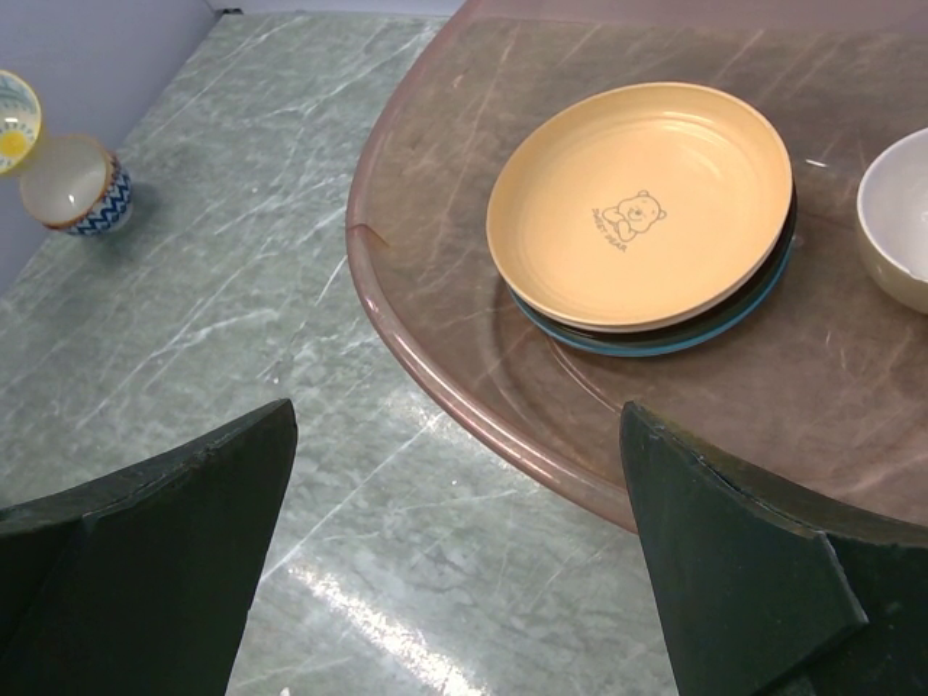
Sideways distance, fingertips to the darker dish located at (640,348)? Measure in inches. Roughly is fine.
4 inches right
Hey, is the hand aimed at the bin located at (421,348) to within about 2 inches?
nope
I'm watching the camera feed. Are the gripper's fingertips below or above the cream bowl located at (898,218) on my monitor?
below
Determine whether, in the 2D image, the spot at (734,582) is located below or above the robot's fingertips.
below
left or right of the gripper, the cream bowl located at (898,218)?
right
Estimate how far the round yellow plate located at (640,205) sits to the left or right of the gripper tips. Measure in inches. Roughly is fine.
5 inches right
